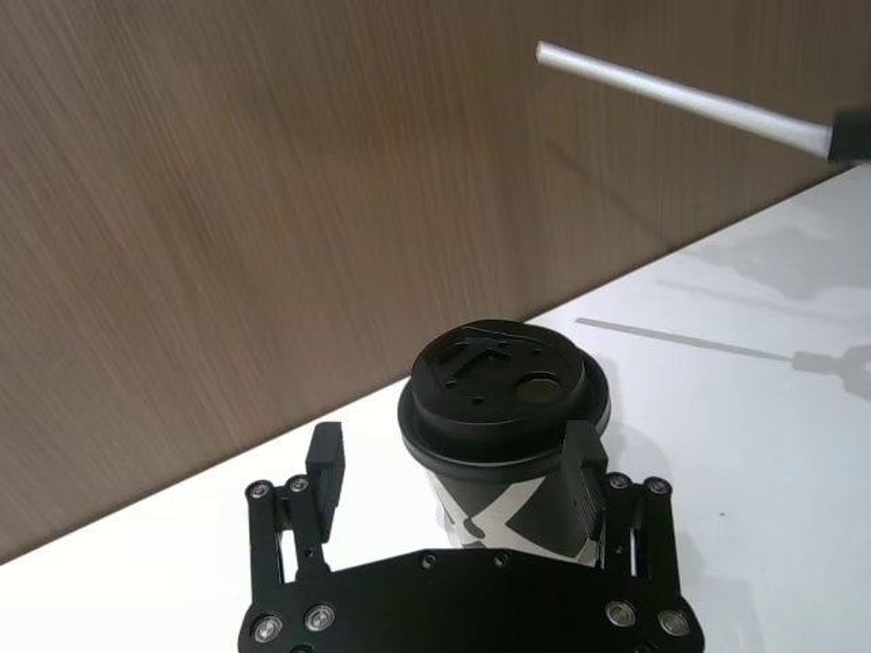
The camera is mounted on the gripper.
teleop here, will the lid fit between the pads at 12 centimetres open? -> yes
